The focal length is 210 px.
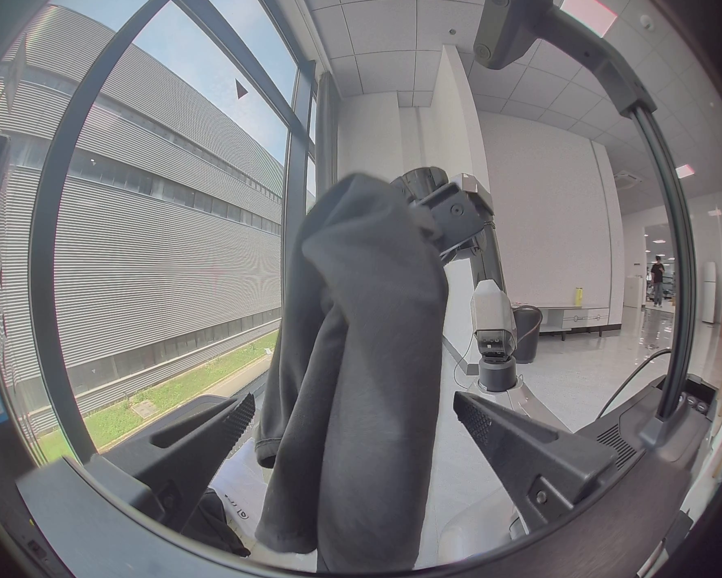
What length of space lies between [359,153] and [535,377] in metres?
2.630

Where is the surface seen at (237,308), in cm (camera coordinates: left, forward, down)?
(62.4, 98.9, 10.0)

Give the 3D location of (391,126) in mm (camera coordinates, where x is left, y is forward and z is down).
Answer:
(-349, 1999, -1765)

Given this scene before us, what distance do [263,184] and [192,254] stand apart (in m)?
0.677

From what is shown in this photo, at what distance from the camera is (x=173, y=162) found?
22.61 inches

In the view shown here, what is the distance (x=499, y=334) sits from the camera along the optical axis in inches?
15.29

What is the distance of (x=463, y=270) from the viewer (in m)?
1.655

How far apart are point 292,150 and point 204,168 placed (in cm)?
86.8

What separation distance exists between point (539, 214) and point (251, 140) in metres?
2.984

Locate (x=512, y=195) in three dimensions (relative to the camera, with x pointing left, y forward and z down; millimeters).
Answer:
(-1787, 2110, -1095)

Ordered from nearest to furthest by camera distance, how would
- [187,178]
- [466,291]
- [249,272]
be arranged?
[187,178], [249,272], [466,291]

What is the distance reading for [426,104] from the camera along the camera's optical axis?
2.102m

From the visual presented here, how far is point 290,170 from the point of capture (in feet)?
4.631

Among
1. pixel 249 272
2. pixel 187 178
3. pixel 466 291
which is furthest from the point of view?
pixel 466 291

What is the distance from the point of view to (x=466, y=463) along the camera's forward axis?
66.1 centimetres

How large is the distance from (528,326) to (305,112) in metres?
2.636

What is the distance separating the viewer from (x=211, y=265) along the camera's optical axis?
32.28 inches

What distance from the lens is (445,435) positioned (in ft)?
2.766

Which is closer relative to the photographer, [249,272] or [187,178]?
[187,178]

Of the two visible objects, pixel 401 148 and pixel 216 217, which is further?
pixel 401 148

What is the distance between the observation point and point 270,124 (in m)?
1.160

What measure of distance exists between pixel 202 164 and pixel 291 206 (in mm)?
756

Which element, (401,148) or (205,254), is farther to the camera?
(401,148)
